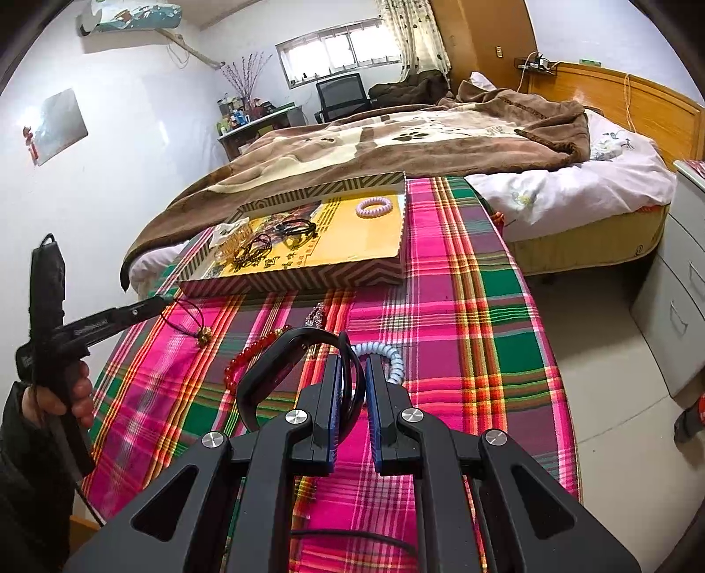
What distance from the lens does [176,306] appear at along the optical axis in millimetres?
358

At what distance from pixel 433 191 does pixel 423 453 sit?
41.6 centimetres

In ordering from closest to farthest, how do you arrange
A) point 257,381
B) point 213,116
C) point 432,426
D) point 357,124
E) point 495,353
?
point 432,426
point 257,381
point 495,353
point 357,124
point 213,116

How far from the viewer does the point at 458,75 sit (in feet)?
5.188

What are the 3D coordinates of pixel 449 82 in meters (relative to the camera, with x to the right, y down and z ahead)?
(0.898, -1.940, 1.771)

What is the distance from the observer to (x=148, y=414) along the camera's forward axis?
0.722 ft

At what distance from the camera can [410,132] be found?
3.034 feet

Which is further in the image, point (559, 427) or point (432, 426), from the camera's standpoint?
point (559, 427)

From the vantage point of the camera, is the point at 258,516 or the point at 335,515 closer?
the point at 258,516

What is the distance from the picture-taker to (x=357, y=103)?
81.68 inches

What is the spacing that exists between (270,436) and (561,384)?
197mm

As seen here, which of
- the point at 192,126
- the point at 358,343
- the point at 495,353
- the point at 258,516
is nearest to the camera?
the point at 258,516

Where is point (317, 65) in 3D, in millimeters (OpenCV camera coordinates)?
(-329, -2271, 1941)

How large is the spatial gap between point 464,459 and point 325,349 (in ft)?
0.594

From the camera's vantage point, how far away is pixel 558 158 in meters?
0.507

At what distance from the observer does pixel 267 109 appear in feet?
6.883

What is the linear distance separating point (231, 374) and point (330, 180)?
0.588 m

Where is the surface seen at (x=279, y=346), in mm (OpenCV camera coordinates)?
(-34, 24, 124)

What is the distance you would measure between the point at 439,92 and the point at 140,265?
244.0 centimetres

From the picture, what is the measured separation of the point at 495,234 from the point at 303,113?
2.666 m

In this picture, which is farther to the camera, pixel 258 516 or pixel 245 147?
pixel 245 147

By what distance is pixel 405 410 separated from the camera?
80 mm

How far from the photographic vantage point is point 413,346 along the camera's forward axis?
21.3 centimetres
